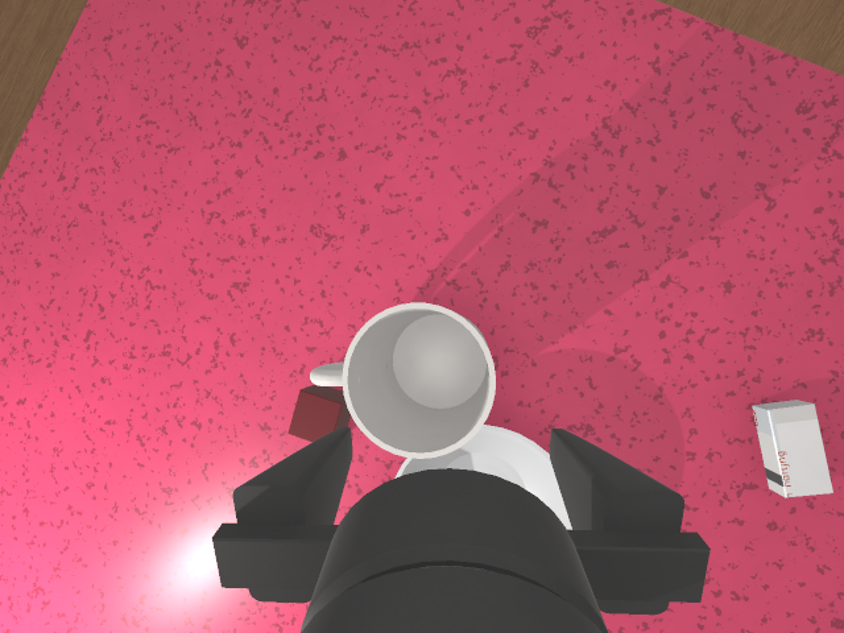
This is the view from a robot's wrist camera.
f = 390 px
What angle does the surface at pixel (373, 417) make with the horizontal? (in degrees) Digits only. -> 90
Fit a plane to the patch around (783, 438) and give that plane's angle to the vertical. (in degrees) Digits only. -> 90
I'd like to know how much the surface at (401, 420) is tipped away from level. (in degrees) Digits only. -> 90
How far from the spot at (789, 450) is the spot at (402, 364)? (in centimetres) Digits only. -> 27.2
